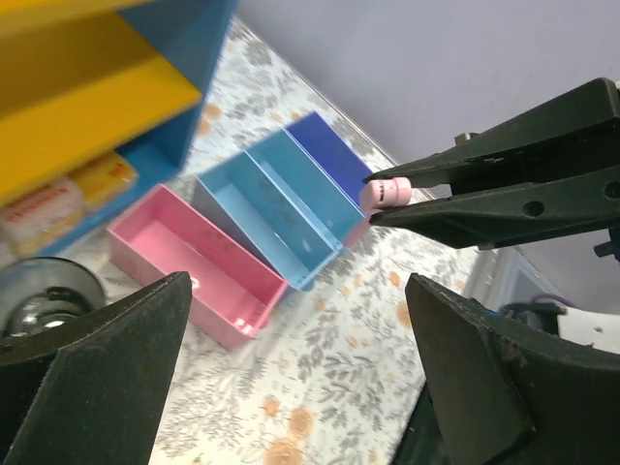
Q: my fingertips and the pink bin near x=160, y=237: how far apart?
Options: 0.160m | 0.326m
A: 0.326m
